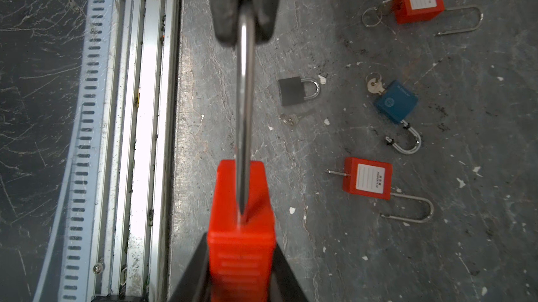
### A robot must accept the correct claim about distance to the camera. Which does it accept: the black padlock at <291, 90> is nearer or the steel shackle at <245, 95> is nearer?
The steel shackle is nearer

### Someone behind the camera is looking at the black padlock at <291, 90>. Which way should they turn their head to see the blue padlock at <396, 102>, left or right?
Right

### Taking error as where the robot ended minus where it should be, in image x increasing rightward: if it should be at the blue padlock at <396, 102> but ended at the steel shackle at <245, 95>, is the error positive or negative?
Negative

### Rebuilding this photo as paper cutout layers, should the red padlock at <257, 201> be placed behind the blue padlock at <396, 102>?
No

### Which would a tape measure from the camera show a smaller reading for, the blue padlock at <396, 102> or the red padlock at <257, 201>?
The red padlock

